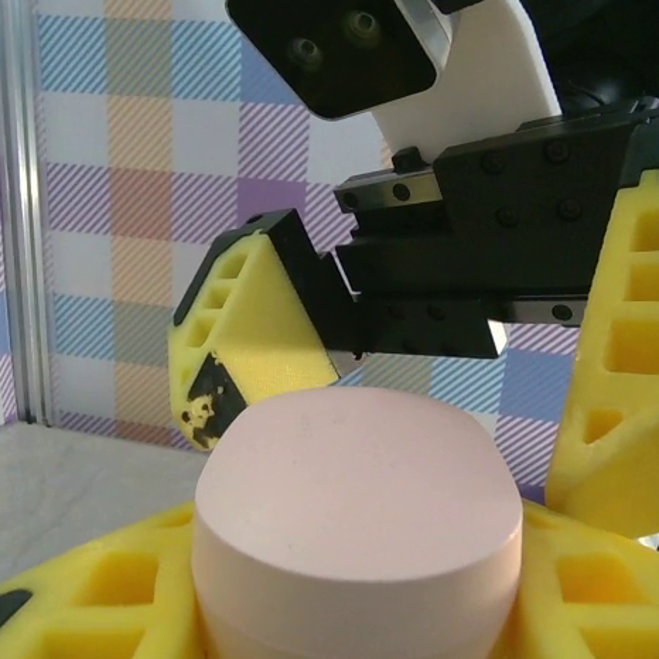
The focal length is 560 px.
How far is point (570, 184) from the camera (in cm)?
13.1
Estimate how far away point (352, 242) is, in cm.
18.9
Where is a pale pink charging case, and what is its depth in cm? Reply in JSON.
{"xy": [358, 516], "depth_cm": 5.7}
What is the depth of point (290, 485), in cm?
6.3
